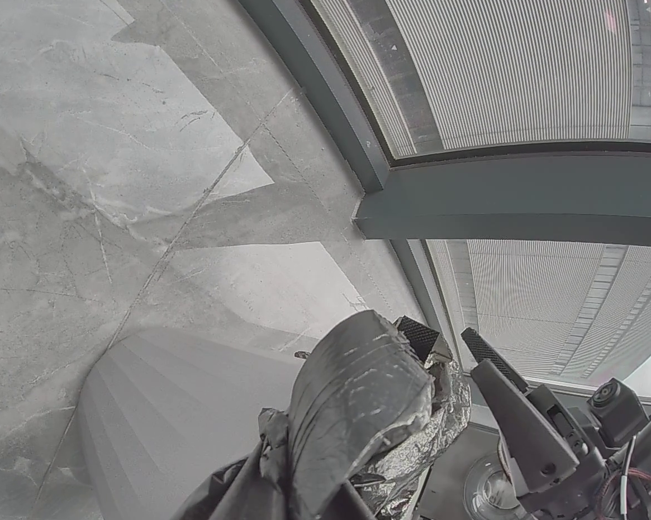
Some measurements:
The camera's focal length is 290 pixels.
Say the depth of the spot at (97, 177). Answer in cm.
=> 21.6
camera to the spot at (498, 178) distance pls
Answer in cm.
=> 46.5
What's nearer the camera in this picture, the spot at (333, 242) or the spot at (162, 82)?
=> spot at (162, 82)
Does the camera see the spot at (73, 302) at a greater distance than the spot at (297, 230)? Return a boolean.
=> False
Give me the range from the camera to the spot at (323, 279). Answer in cm.
=> 50.7
